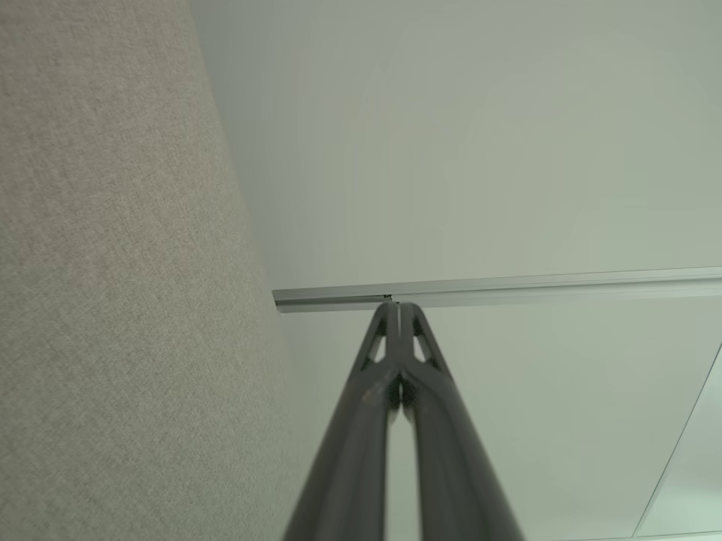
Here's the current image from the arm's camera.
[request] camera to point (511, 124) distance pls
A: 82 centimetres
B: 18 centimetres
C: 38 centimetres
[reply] C
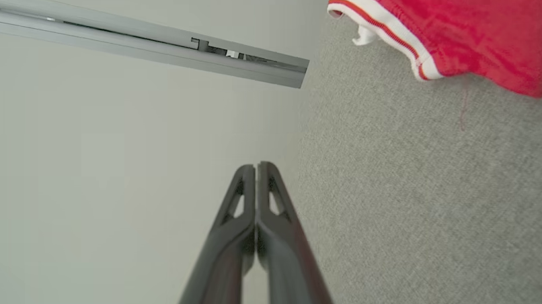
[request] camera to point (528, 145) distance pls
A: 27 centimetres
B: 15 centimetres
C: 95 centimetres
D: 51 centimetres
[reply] B
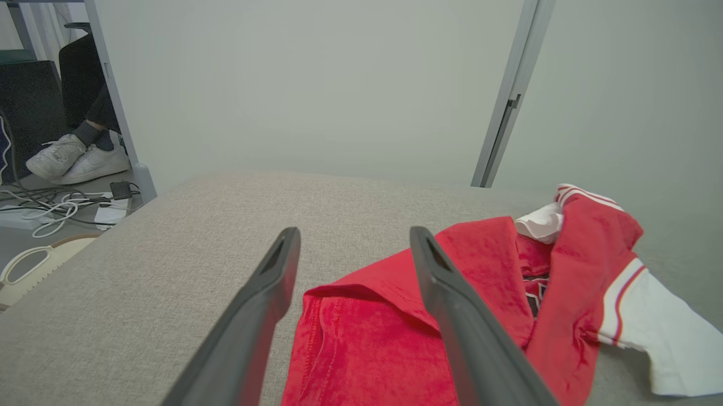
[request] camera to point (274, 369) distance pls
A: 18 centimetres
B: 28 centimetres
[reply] A
